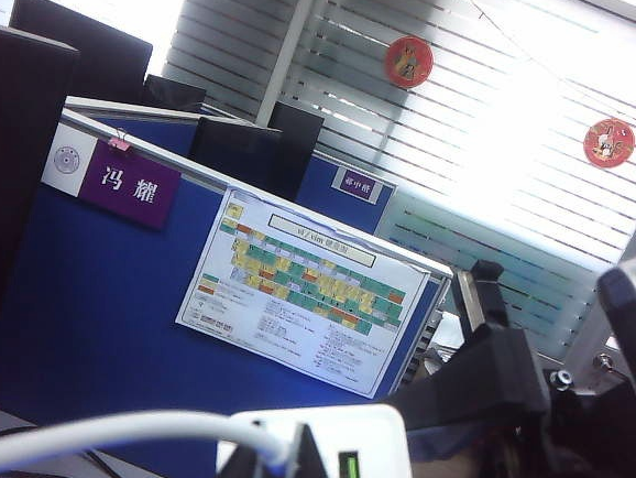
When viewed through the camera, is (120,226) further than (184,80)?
No

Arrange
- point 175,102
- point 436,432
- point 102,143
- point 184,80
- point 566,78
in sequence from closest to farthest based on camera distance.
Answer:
point 436,432 → point 102,143 → point 175,102 → point 566,78 → point 184,80

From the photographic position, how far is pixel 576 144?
174.9 centimetres

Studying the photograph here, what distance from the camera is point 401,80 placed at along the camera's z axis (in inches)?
70.68

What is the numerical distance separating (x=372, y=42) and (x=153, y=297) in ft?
4.638

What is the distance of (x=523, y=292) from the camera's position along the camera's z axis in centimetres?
186.4

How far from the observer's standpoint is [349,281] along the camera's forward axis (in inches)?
26.01

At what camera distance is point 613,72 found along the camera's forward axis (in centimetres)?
169.7

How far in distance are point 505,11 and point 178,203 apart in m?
1.529

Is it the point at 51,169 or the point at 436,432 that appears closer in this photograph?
the point at 436,432

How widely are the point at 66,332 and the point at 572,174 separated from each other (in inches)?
66.20

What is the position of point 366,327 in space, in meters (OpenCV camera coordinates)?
(0.066, 0.119, 0.670)

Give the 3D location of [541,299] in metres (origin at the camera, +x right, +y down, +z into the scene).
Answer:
(0.837, 0.224, 1.860)

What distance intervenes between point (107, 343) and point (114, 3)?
164.1 cm

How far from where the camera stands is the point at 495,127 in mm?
1775

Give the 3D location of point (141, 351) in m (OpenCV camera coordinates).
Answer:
(-0.247, 0.158, 0.708)

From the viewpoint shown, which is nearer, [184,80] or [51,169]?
[51,169]

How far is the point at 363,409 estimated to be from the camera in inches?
4.48

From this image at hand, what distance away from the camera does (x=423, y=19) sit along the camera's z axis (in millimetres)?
1752

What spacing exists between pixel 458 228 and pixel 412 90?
0.532m

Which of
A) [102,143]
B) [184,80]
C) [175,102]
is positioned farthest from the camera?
[184,80]

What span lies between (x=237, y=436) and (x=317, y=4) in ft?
6.287

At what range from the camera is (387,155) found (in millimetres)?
1844
